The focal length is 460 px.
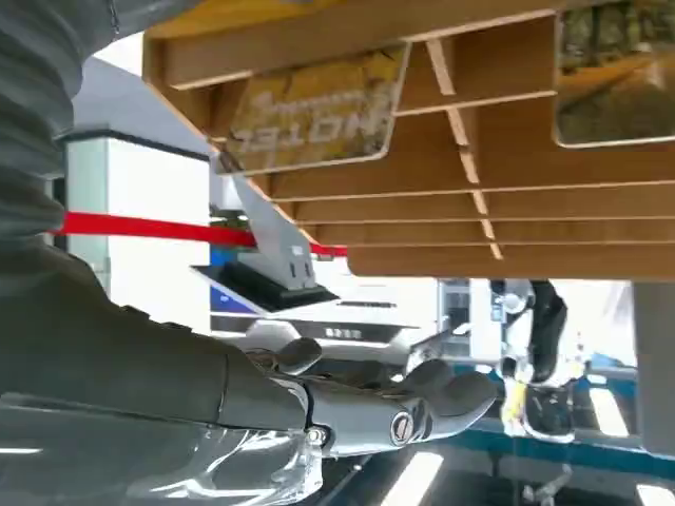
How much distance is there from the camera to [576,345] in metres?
1.88

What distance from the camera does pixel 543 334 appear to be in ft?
6.01

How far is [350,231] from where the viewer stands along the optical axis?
25.4 centimetres

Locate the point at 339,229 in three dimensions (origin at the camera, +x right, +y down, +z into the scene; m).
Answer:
(0.002, -0.013, 0.256)

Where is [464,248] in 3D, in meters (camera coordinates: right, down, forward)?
(0.070, -0.003, 0.247)

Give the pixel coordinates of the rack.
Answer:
(558, 211)

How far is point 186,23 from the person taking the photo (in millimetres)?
148

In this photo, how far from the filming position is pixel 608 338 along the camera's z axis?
2.884 ft

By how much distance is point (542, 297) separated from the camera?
1.85 m

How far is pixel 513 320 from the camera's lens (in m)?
1.82

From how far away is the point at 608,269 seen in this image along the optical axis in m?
0.21
